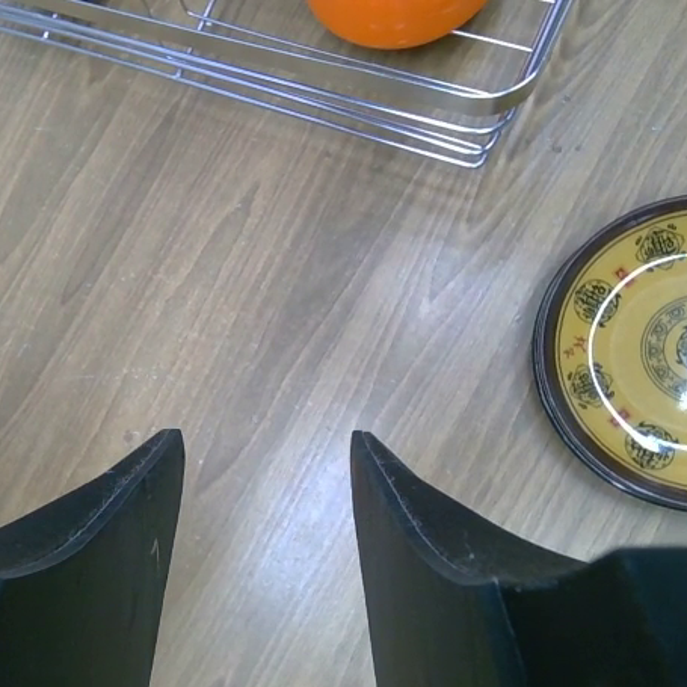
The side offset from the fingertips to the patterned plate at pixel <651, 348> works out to 7.4 in right.
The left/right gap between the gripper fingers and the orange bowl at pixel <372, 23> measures 2.0 in right.
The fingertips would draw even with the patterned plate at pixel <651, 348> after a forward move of 4.6 in.
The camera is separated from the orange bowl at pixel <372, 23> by 12.6 in.
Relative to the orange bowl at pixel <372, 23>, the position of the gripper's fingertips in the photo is lower.
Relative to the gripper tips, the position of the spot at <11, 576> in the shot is lower.
